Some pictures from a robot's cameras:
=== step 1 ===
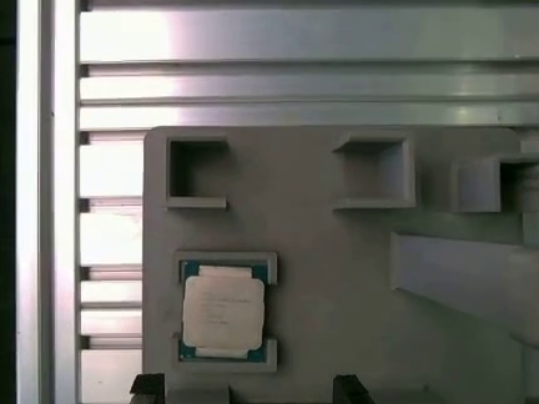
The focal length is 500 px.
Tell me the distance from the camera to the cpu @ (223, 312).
26.5 cm.
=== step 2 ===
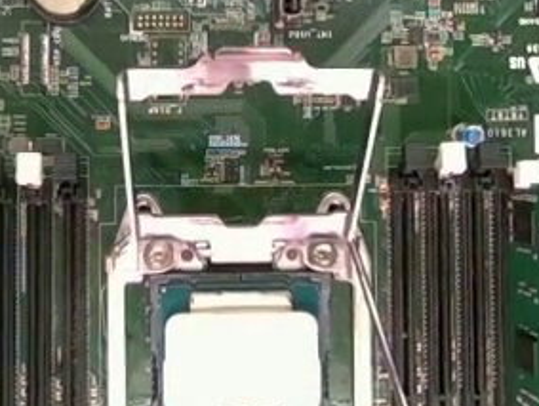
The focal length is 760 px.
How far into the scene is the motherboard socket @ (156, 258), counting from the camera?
Somewhere near 21.4 cm.
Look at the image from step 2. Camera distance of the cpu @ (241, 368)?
21.4 cm from the camera.
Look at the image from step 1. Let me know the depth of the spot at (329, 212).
Close to 28.8 cm.
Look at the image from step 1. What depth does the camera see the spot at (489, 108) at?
Approximately 30.6 cm.
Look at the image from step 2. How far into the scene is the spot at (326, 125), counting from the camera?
Its depth is about 22.2 cm.
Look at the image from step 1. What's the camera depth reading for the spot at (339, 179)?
That's 28.9 cm.
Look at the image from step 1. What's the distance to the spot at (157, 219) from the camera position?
The spot at (157, 219) sits about 27.9 cm away.
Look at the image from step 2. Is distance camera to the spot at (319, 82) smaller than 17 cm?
No.
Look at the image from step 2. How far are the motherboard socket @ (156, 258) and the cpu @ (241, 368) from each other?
I get 3.8 cm.
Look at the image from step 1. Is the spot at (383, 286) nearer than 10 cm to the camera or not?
No.
